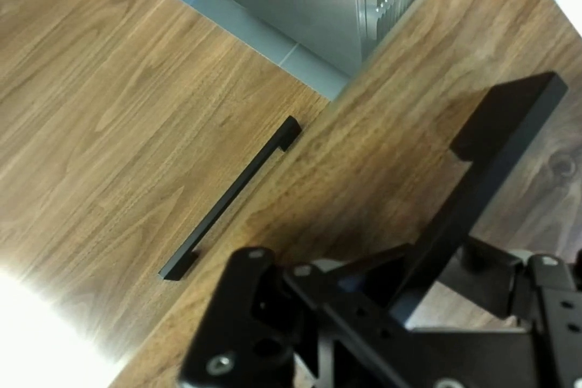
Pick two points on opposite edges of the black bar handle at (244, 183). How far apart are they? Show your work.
Real size ≈ 21.5 cm
Edges: (166, 279), (297, 121)
Apparent size = √((297 - 166)² + (279 - 121)²) = 205 px
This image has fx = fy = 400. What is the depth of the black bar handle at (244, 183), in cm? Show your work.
Distance = focal length × real size / apparent size = 400 × 21.5 / 205 = 42.0 cm
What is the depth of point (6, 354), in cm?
42.9
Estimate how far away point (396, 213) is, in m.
0.154
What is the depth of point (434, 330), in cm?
8.7
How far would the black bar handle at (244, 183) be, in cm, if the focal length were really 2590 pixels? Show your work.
Distance = focal length × real size / apparent size = 2590 × 21.5 / 205 = 271.6 cm
